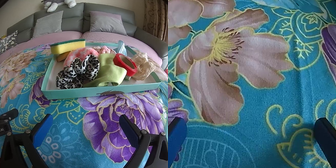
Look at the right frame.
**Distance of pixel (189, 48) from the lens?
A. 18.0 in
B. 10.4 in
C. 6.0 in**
C

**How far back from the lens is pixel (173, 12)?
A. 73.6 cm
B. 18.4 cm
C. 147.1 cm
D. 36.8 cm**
B

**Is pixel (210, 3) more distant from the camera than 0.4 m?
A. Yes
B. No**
B

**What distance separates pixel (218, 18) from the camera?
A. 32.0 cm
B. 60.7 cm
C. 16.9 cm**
C

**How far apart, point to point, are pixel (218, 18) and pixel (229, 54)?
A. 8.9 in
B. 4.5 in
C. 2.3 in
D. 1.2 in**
C

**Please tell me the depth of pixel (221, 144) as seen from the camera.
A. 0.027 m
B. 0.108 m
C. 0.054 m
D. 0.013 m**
B

